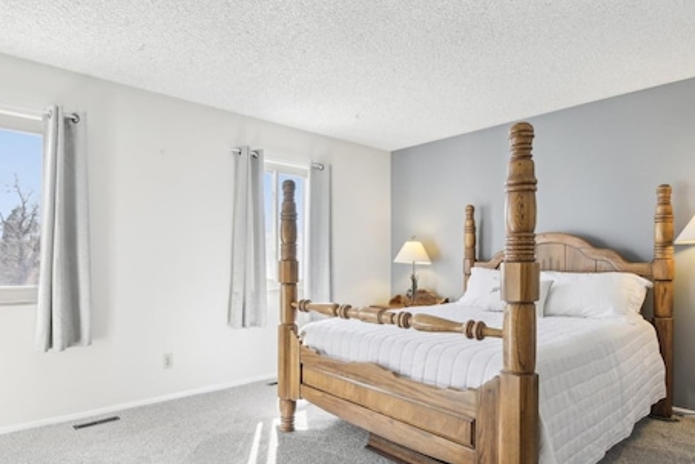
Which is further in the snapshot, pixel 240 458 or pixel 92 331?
pixel 92 331

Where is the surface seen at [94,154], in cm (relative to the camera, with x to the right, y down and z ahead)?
(-183, -55, 323)

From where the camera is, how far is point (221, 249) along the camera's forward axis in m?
3.85

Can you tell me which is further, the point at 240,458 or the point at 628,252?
the point at 628,252

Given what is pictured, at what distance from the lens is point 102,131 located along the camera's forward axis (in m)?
3.28

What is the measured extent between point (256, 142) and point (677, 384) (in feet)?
12.7

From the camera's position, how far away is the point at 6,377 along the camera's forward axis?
2744 millimetres

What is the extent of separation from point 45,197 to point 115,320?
0.98 m

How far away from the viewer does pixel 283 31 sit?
267 cm

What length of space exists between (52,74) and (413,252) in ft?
11.1

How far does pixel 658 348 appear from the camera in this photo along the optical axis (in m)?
3.21

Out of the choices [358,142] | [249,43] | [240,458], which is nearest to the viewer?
[240,458]

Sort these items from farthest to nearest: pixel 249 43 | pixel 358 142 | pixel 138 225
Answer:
pixel 358 142 → pixel 138 225 → pixel 249 43

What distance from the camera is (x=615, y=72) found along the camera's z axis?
10.8 feet

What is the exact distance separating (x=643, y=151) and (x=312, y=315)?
10.3 ft

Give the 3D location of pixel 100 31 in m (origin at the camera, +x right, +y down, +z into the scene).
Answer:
(-1.42, -1.14, 2.62)

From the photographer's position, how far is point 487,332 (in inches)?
72.1

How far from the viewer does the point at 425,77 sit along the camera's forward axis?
3322 mm

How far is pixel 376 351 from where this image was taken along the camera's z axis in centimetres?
236

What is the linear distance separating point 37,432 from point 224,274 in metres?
1.72

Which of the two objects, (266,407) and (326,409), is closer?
(326,409)

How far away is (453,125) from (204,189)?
239cm

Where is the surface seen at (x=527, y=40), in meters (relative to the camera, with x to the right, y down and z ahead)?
(1.05, -1.12, 2.81)
